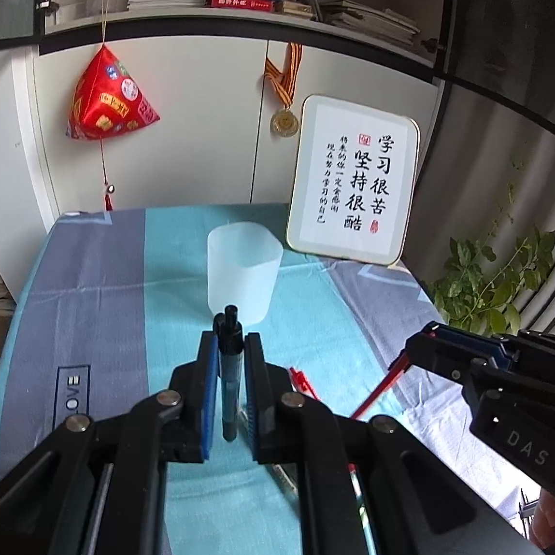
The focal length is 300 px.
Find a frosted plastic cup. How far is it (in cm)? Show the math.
Position in the image: (245, 253)
Endpoints: (208, 264), (275, 281)
Apparent size = sqrt((275 - 208)^2 + (281 - 264)^2) = 69 px
Physical size ≈ 7.0 cm
Distance = focal length * physical size / apparent size = 300 * 7.0 / 69 = 30.4 cm
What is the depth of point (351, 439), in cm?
6.6
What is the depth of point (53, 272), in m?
0.366
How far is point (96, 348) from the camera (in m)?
0.291
